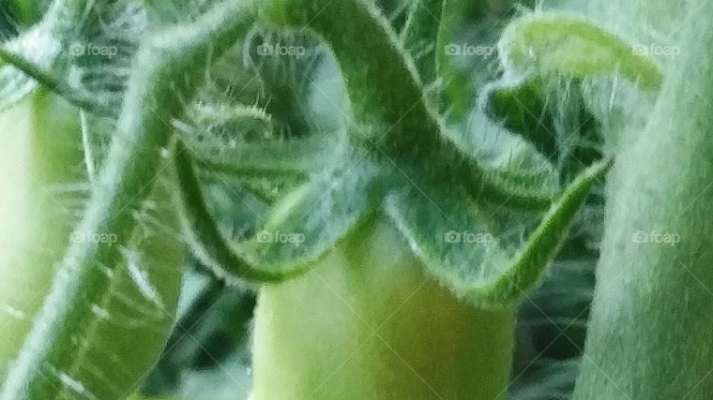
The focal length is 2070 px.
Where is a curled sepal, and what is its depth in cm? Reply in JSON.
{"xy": [486, 238], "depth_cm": 15.7}
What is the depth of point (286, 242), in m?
0.162
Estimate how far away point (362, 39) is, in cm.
14.9
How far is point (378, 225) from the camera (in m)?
0.162
